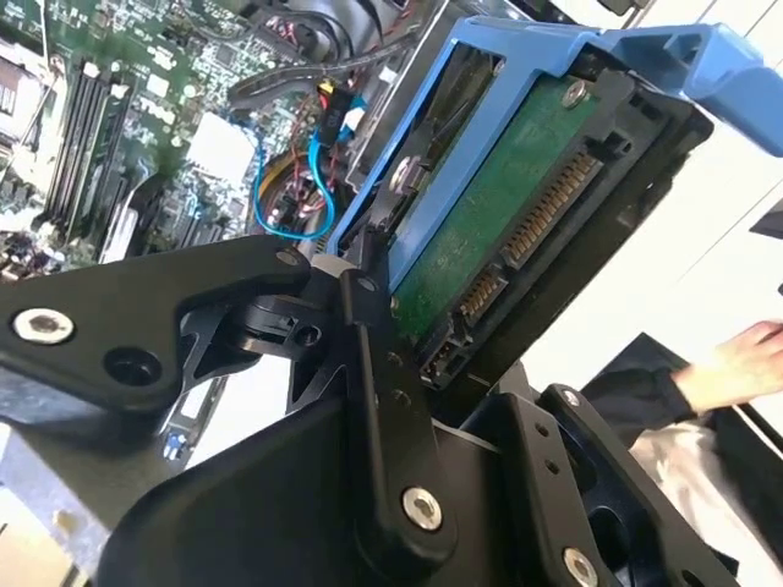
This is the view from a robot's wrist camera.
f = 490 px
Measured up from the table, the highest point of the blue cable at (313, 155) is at 111 mm.
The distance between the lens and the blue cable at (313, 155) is 289 mm.
